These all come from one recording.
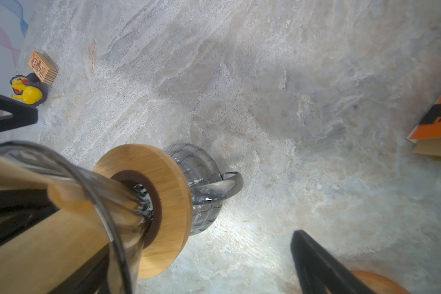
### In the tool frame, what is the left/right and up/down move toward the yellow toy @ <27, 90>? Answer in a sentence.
The planar move that aligns the end effector with the yellow toy @ <27, 90> is 0.336 metres to the left and 0.029 metres up.

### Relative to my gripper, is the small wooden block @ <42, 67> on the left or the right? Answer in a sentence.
Relative to the end effector, the small wooden block @ <42, 67> falls on the left.

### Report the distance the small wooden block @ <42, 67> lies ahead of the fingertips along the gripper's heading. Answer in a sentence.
In the gripper's forward direction, the gap from the tips to the small wooden block @ <42, 67> measures 0.282 metres.

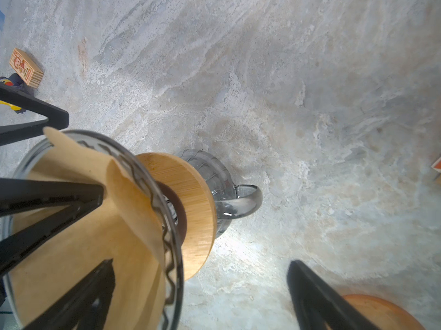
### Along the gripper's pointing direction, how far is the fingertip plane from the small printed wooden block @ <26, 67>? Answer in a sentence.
Along where the gripper points, the separation between its tips and the small printed wooden block @ <26, 67> is 0.285 metres.

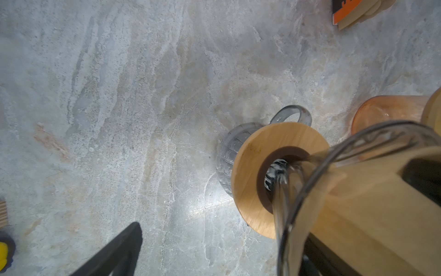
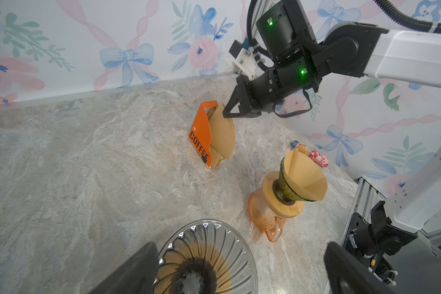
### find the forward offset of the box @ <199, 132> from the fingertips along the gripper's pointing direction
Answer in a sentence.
The gripper's remaining advance to be level with the box @ <199, 132> is 0.366 metres.

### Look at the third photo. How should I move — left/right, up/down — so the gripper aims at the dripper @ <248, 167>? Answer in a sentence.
In the wrist camera view, aligning the jaws with the dripper @ <248, 167> takes a move of 0.028 metres to the right and 0.010 metres up.

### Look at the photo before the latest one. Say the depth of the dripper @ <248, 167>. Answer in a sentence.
Measured from the camera, the dripper @ <248, 167> is 0.131 metres away.

